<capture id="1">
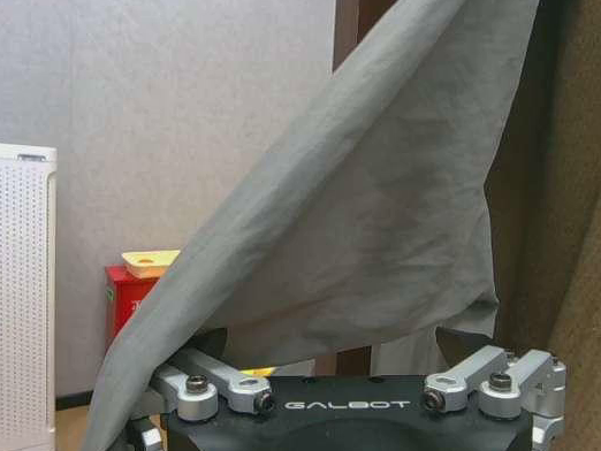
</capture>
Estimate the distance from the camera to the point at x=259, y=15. 5.9 feet
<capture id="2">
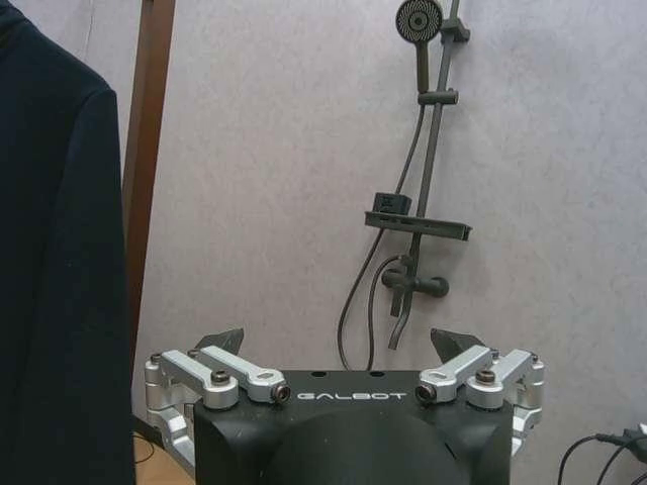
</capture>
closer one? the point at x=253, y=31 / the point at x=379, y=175 The point at x=379, y=175
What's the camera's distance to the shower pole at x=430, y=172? 3.6 feet
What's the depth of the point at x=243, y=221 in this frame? 5.0 feet
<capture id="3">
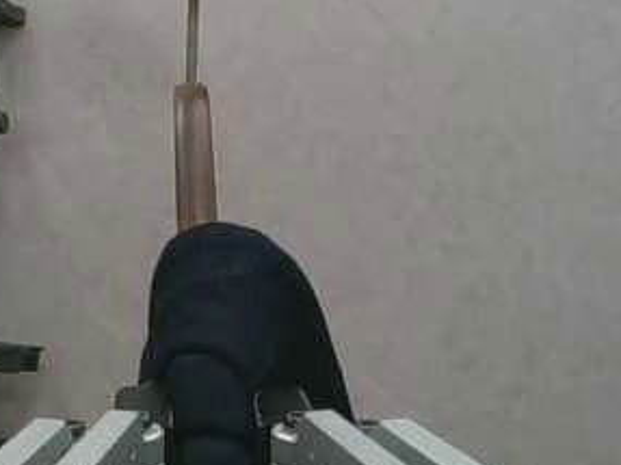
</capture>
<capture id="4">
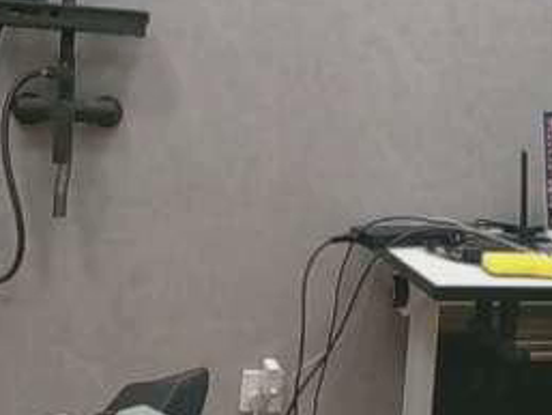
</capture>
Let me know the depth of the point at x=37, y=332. 5.5 feet
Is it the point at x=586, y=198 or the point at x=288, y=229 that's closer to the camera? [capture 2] The point at x=586, y=198
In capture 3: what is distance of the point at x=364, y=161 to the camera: 4.2 feet
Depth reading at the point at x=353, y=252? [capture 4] 5.6 feet
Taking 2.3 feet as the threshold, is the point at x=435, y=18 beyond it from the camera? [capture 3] Yes
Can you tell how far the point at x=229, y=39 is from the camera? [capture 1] 5.7 feet
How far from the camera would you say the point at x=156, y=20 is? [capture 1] 5.2 feet
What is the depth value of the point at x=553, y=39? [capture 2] 3.3 feet
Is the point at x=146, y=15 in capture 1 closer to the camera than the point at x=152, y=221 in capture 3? No
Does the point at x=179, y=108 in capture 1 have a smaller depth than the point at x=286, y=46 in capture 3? No
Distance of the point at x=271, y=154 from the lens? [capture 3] 4.3 feet
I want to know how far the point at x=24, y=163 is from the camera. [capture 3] 4.3 feet
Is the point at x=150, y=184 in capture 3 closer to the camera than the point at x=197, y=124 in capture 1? Yes
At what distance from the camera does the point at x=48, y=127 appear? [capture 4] 5.3 feet
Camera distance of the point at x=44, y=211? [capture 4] 5.4 feet
